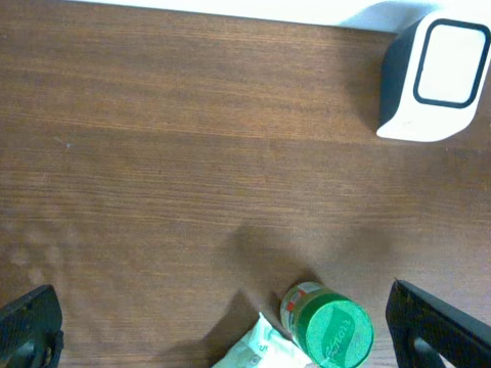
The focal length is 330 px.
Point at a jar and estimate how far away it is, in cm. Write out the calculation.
Pixel: (325, 321)
Edges: (281, 304), (370, 351)
Apparent size = √((370 - 281)² + (351 - 304)²) = 101 px
True size ≈ 9.9 cm
Distance from the camera = focal length · true size / apparent size = 330 · 9.9 / 101 = 32.3 cm
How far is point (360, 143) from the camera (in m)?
0.415
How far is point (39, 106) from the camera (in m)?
0.373
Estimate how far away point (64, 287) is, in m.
0.359
